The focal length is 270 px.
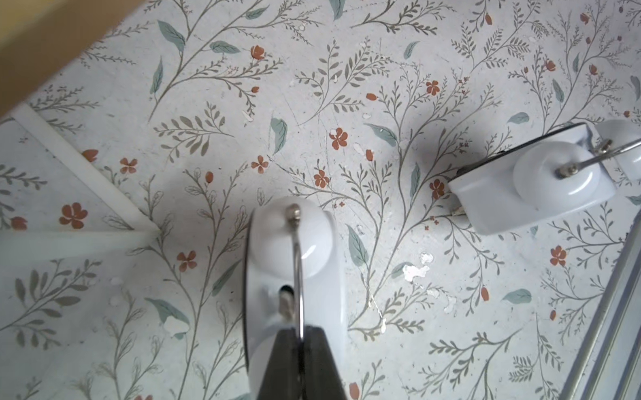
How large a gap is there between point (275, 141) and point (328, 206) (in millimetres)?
63

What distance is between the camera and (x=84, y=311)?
17.0cm

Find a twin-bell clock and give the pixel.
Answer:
(328,297)

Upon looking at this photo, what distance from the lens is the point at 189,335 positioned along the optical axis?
184mm

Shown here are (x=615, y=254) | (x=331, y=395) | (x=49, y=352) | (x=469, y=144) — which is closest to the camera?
(x=331, y=395)

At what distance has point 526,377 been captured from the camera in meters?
0.241

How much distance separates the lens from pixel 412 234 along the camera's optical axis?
0.758 feet

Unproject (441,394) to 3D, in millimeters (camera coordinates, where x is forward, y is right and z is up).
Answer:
(222, 93, -141)

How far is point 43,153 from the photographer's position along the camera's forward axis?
0.172 metres

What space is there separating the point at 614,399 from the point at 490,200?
0.746 feet

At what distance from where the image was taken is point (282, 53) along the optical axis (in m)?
0.219

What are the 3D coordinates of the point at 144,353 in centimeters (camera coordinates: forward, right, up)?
(17.7, -11.6, -9.4)

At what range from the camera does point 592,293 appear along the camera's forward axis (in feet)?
0.874

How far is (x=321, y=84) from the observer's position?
22.5cm

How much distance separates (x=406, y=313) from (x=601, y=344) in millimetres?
190

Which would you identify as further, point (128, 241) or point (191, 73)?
point (191, 73)

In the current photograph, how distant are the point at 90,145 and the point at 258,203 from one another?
0.121 m

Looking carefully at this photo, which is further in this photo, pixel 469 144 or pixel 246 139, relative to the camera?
pixel 469 144
